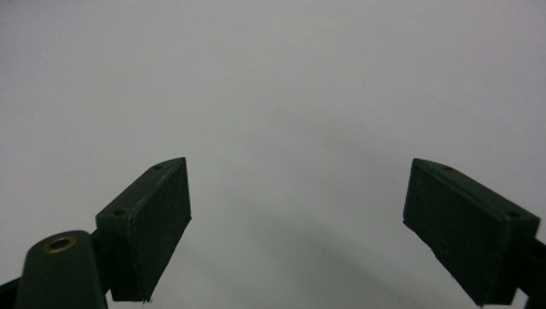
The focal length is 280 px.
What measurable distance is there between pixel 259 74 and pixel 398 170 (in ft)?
0.373

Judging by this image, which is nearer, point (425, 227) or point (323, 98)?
point (425, 227)

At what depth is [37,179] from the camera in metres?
0.147

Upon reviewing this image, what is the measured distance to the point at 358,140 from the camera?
0.548 feet

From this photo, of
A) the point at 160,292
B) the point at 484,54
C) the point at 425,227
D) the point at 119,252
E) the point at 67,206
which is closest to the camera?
the point at 119,252

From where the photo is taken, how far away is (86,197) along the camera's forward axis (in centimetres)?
14.2

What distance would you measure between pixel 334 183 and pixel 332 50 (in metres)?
0.121

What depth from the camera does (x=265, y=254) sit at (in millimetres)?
127

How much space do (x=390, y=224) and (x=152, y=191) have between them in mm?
112

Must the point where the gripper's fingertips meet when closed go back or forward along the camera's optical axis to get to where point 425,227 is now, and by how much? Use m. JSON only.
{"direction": "back", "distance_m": 0.022}

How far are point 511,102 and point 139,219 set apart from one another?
9.31 inches

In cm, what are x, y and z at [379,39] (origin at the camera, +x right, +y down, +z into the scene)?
(8.9, -9.5, 23.1)

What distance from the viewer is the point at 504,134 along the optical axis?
0.565ft

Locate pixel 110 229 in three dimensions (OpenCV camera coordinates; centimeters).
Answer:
(-3.7, 1.7, 6.3)

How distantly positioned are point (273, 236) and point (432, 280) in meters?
0.072

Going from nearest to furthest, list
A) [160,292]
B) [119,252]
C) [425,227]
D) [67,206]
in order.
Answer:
[119,252] → [425,227] → [160,292] → [67,206]

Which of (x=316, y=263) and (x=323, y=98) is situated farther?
(x=323, y=98)

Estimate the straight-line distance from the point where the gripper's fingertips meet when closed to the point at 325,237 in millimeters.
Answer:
41

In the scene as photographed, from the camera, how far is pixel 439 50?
0.224 meters

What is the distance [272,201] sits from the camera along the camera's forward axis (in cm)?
14.2

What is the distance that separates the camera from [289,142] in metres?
0.165

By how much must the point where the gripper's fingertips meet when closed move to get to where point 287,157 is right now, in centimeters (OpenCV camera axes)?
(0.0, -0.5, 4.6)

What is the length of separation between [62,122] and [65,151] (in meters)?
0.025

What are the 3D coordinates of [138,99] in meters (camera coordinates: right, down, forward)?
(-0.089, -0.036, 0.184)

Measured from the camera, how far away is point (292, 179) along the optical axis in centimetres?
15.0

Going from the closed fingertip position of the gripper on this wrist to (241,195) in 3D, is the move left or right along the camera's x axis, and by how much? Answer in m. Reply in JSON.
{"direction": "left", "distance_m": 0.025}

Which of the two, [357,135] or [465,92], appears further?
[465,92]
